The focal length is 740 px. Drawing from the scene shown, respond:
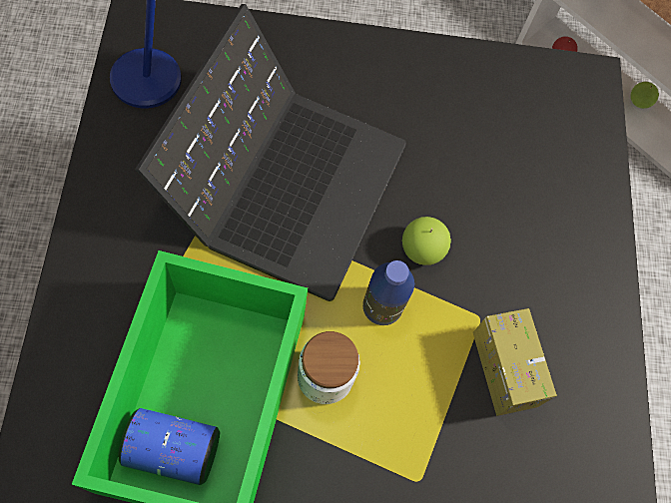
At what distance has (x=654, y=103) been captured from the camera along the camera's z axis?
212.7 cm

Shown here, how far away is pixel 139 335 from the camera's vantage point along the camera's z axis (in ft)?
3.079

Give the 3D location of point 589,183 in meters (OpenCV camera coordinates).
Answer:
(0.419, -0.113, 1.211)

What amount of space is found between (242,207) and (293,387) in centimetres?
28.4

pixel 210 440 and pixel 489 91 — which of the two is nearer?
pixel 210 440

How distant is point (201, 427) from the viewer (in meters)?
0.952

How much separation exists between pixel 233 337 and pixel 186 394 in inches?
3.95

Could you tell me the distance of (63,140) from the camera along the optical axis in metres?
1.997

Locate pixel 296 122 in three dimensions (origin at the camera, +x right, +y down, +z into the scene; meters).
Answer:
(-0.063, -0.207, 1.197)

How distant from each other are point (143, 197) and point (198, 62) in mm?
260

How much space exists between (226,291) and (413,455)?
1.122 feet

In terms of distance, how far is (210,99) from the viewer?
3.435 ft

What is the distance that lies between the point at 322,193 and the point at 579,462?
54.4 centimetres

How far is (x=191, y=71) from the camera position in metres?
1.234

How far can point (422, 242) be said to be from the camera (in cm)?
107.8

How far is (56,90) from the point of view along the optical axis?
2054 millimetres

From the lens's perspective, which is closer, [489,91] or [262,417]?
[262,417]

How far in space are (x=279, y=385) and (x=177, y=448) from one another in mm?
147

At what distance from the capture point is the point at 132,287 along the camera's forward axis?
1.084 metres

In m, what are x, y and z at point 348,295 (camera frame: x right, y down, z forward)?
(0.020, 0.066, 1.103)
